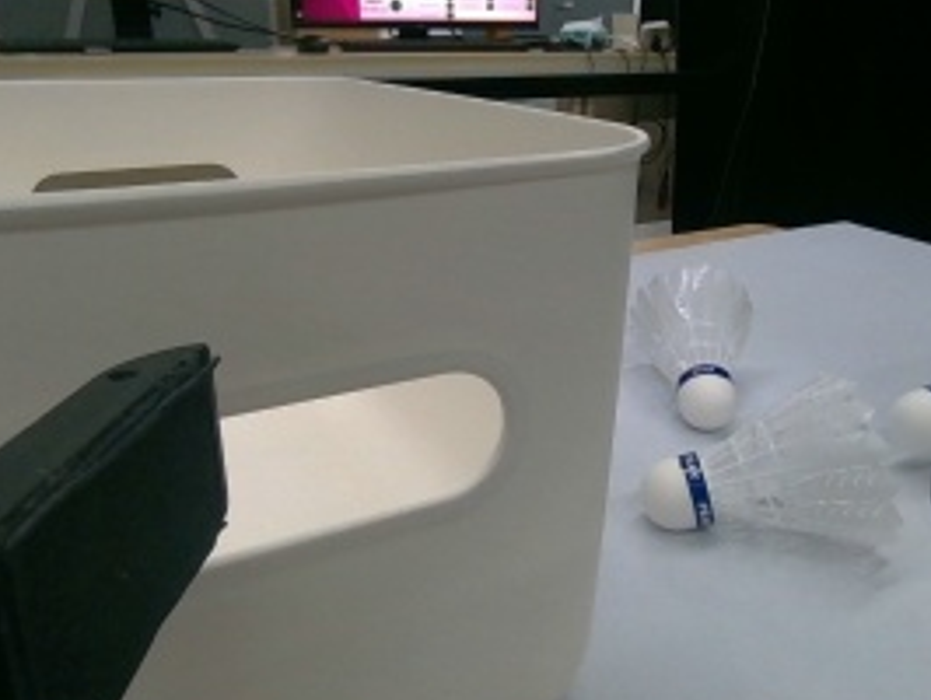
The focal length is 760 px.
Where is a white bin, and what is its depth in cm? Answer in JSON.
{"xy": [390, 271], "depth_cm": 12.4}
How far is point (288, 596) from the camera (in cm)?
13.6
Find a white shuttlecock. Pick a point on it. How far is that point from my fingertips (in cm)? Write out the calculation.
Where the fingertips would meet: pixel (562, 375), depth ≈ 11.4 cm
White shuttlecock: pixel (691, 309), depth ≈ 36.6 cm
Ahead = object depth - fingertip depth = 36.6 - 11.4 = 25.2 cm
Right of the fingertips ≈ 8.3 cm
Down from the fingertips ≈ -1.5 cm
Total distance = √(ahead² + right² + down²) = √(25.2² + 8.3² + (-1.5)²) = 26.6 cm
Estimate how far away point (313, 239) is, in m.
0.116
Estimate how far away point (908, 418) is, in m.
0.308
